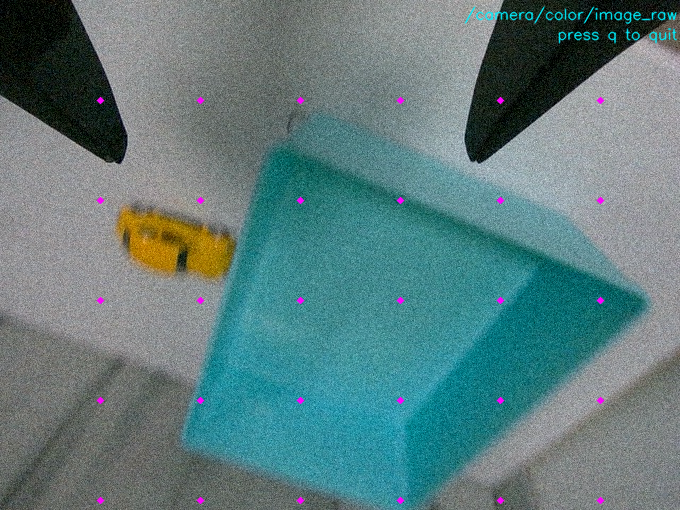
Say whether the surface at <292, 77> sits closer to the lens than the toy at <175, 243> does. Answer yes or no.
yes
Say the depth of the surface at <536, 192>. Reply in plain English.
32.6 cm.
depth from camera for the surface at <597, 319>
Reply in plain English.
Approximately 27.5 cm.
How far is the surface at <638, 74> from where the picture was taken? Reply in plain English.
27.2 cm from the camera.
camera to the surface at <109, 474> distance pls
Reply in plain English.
Looks like 39.4 cm.
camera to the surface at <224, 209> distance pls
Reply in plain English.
37.4 cm.
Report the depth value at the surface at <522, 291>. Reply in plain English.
Maybe 37.5 cm.
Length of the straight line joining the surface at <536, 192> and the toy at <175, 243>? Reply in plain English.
Best guess: 29.3 cm.
